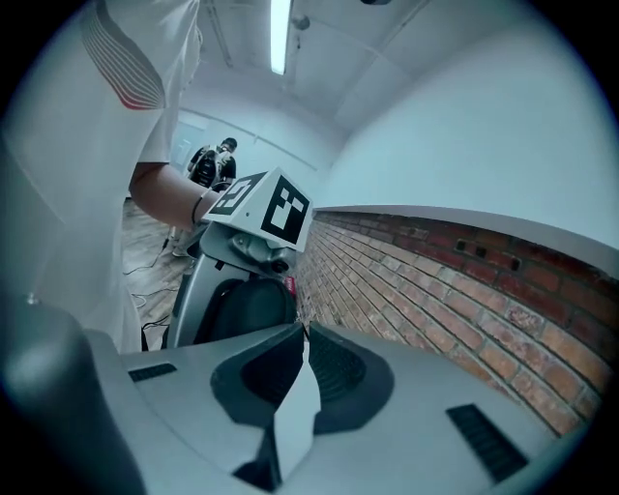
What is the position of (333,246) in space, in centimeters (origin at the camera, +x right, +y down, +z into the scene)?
(22.6, -3.7, 130.3)

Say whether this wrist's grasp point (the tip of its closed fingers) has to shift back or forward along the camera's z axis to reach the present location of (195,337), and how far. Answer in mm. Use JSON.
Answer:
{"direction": "back", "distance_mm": 18}

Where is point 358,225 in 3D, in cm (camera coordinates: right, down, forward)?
(38.1, -18.5, 106.6)

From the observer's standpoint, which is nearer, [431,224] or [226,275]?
[226,275]

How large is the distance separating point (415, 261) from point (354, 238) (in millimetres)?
544

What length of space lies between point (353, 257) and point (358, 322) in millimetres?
428

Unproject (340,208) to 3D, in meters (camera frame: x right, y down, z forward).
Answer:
(0.292, -0.372, 1.253)

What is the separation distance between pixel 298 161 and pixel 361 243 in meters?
2.134

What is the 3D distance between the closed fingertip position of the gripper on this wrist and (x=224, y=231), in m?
0.093

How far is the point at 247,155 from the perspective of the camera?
7.200 feet

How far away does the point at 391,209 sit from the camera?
0.639m

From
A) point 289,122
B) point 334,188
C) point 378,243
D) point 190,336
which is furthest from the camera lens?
point 289,122

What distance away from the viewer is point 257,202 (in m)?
0.108

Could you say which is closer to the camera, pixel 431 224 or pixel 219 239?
pixel 219 239

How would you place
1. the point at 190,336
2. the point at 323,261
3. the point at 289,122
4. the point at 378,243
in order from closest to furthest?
the point at 190,336 < the point at 378,243 < the point at 323,261 < the point at 289,122

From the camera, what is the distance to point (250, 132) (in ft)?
6.818

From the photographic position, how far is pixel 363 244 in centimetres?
91.2

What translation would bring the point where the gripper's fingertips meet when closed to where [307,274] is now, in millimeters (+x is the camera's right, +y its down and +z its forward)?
(-4, 204, 1445)

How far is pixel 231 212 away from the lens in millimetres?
101

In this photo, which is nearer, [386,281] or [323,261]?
[386,281]

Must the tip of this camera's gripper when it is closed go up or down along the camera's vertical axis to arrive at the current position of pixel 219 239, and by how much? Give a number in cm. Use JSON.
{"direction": "up", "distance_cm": 6.2}

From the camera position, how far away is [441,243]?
0.437 metres

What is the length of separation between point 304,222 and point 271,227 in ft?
0.138

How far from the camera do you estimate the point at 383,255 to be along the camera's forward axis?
2.305ft

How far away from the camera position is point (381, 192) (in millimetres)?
701

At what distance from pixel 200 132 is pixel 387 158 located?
10.327 feet

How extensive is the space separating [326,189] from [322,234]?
28.83 inches
